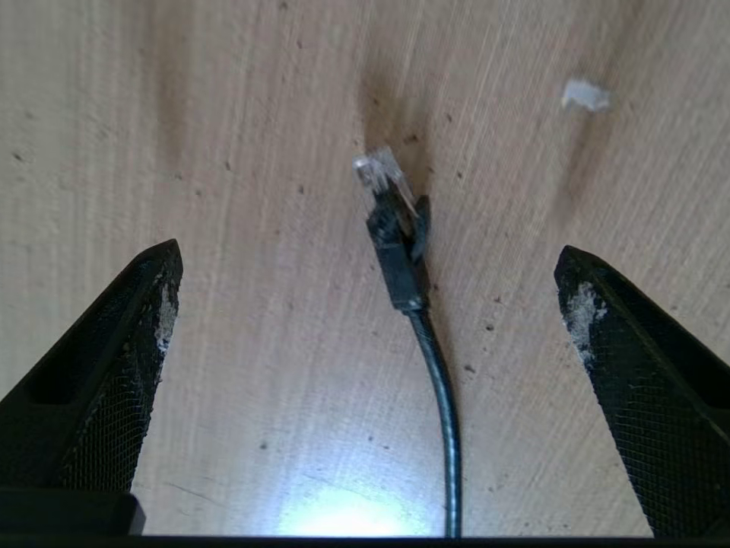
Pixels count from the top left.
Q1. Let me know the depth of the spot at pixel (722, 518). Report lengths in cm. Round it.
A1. Around 7 centimeters

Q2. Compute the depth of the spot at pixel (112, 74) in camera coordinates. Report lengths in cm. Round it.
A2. Around 11 centimeters

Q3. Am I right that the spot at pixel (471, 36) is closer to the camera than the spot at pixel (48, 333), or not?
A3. Yes

